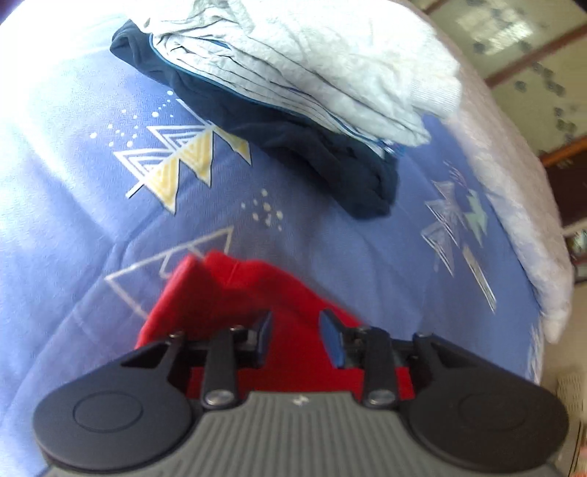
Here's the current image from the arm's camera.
Prompt: How far away does the point at (x=284, y=98) sit from the point where this was shot?
Response: 204 mm

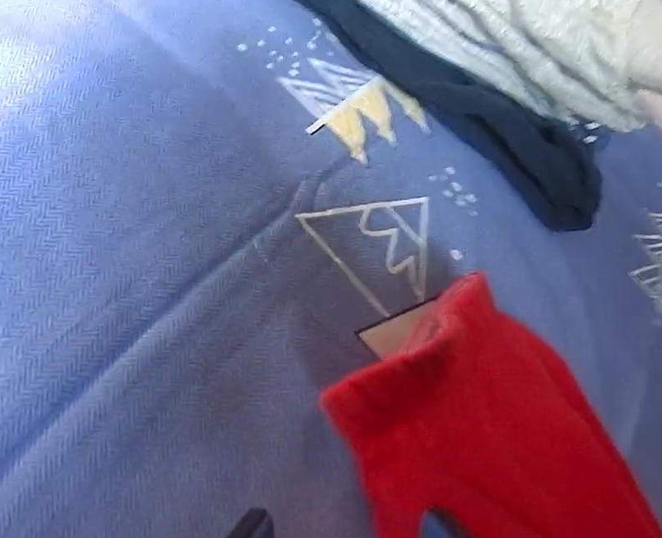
Prompt: How far away does the point at (x=170, y=449) sit from the point where this was shot?
Response: 200 mm

